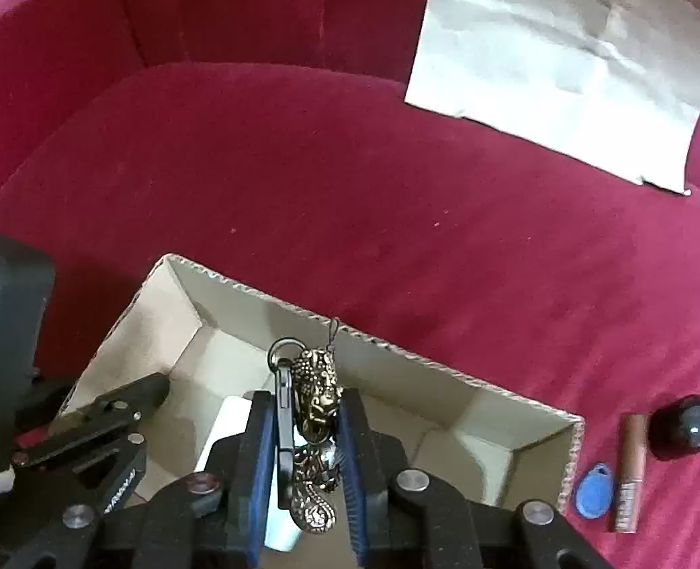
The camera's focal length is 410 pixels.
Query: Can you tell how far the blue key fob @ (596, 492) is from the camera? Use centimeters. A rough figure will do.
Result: 19 cm.
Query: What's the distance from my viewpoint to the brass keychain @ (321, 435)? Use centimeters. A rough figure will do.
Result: 11 cm.
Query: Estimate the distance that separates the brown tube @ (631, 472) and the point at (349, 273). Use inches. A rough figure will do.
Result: 9 in.
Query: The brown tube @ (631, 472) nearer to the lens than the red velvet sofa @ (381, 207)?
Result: Yes.
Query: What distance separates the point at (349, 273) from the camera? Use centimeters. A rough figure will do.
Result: 27 cm.
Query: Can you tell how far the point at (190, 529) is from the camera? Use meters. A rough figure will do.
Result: 0.06 m.
